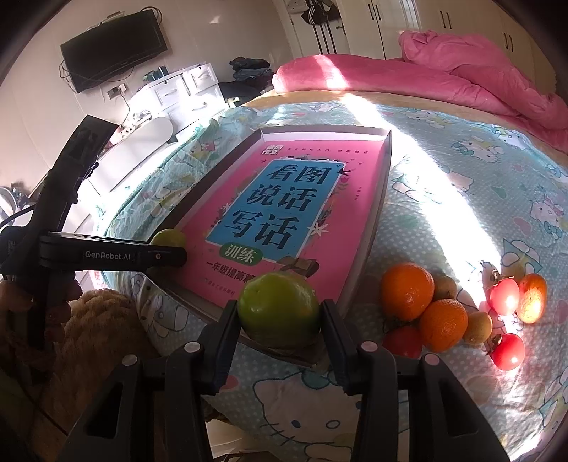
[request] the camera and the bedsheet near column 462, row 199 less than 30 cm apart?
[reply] Yep
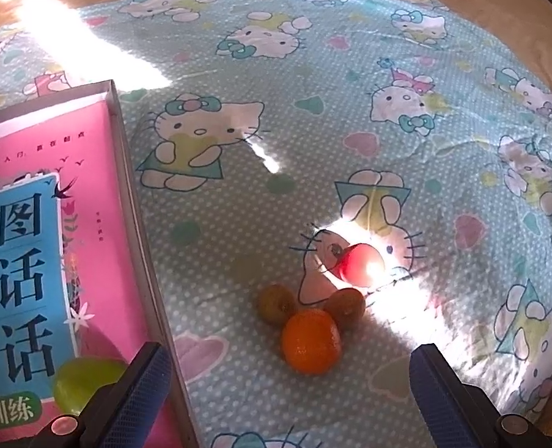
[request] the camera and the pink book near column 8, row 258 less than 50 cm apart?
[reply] Yep
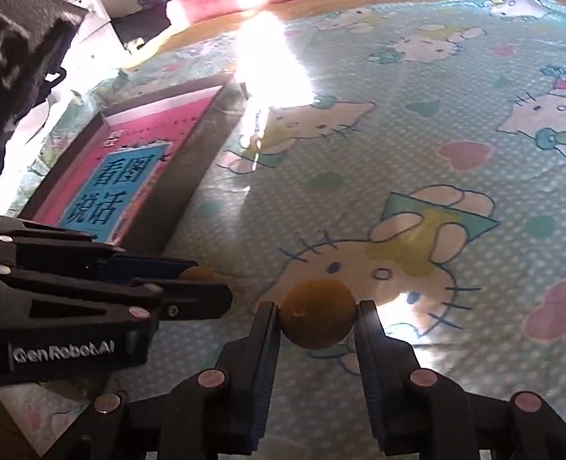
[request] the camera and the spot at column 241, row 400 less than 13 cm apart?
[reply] Yep
